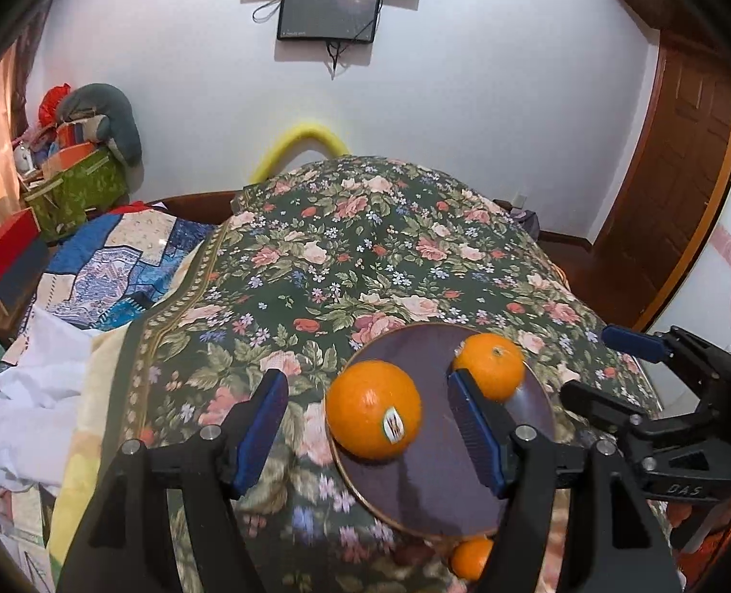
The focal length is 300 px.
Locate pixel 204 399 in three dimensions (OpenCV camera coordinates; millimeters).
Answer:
(-125, 80, 194)

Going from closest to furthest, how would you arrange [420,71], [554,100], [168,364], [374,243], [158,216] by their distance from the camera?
[168,364] < [374,243] < [158,216] < [420,71] < [554,100]

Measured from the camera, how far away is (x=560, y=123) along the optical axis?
1.217 m

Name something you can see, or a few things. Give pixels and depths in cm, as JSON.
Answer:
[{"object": "sticker-bearing round orange", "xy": [373, 409], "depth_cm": 16.5}]

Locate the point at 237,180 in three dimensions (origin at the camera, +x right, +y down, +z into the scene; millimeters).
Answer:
(-636, -575, 1288)

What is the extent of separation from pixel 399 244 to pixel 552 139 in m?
1.589

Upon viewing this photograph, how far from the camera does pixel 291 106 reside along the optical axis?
1.092m

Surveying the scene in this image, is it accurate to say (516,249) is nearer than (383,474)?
No

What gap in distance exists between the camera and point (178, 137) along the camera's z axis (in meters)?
1.054

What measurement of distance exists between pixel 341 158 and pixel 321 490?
661 mm

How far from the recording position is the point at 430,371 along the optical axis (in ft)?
0.824

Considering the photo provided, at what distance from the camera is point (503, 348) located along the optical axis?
223 millimetres

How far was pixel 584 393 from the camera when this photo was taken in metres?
0.113

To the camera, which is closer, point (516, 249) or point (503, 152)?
point (516, 249)

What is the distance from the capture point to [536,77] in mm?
1034

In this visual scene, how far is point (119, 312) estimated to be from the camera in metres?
0.470

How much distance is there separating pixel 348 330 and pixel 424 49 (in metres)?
1.351

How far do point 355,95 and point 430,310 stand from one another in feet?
3.910
